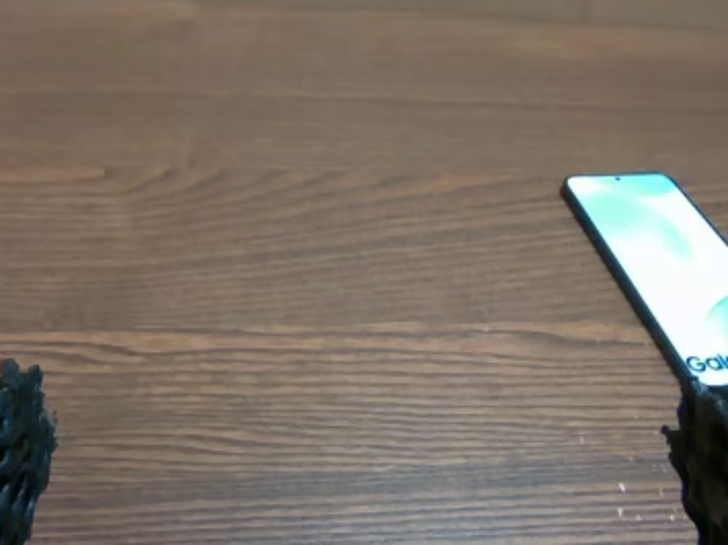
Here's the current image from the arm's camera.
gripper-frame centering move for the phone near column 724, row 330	Right: 17.5cm / down: 13.8cm
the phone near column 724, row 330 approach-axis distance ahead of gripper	18.8cm
